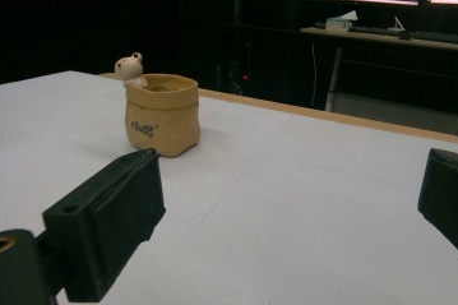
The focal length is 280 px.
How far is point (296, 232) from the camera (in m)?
0.23
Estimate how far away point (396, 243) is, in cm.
22.2
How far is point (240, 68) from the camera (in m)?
2.07
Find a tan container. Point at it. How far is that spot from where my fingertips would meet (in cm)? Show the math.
Where the fingertips would meet: at (289, 167), depth ≈ 11.2 cm
Tan container: at (161, 110), depth ≈ 28.7 cm
Ahead = object depth - fingertip depth = 28.7 - 11.2 = 17.5 cm
Right of the fingertips ≈ -11.9 cm
Down from the fingertips ≈ -4.9 cm
Total distance = √(ahead² + right² + down²) = √(17.5² + (-11.9)² + (-4.9)²) = 21.7 cm
